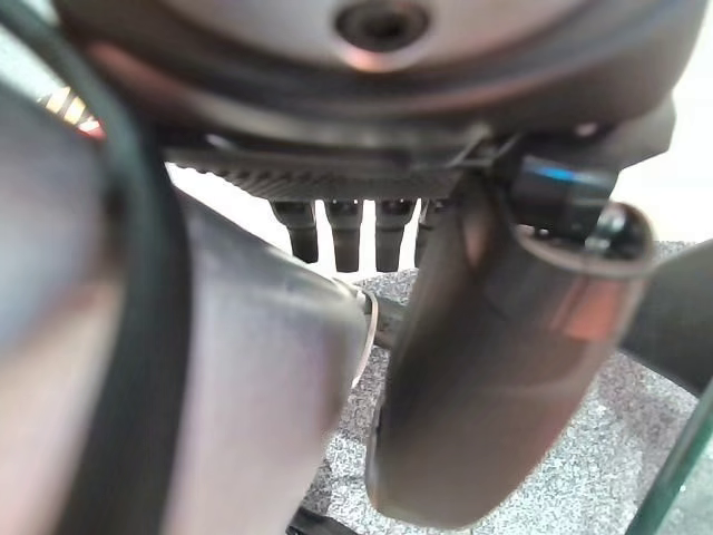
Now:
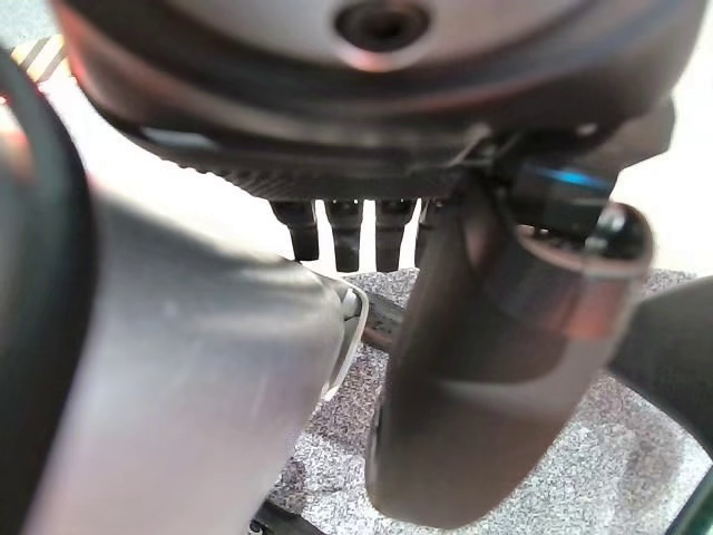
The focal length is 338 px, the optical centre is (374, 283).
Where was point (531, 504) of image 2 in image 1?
[557, 486]
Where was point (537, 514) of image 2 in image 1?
[564, 495]
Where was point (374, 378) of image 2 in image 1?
hidden
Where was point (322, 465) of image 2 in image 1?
[348, 467]
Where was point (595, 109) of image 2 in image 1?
on the gripper
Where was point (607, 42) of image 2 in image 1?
on the gripper
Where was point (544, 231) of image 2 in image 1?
on the gripper
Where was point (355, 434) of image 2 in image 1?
hidden
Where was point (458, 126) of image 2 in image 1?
on the gripper
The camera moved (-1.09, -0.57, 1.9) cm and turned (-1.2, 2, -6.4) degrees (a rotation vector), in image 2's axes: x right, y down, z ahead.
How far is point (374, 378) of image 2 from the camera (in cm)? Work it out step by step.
Same point in image 1: hidden, so can't triangulate
Depth ≈ 48.5 cm
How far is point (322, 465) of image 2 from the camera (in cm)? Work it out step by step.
Same point in image 1: (348, 467)
Lens distortion: small
Without the rotation = (348, 467) rotated by (1.2, -2, 6.4) degrees = (317, 454)
Parallax in y = 454 − 465 = -11 px
Pixels from centre = 454 − 283 = 171 px
Depth = (focal length × move down − pixels from centre × move ahead) / parallax = (338 × (-0.57) − 171 × 1.9) / (-11) = (-192.66 − 324.9) / (-11) = -517.56 / (-11) = 47.1 cm
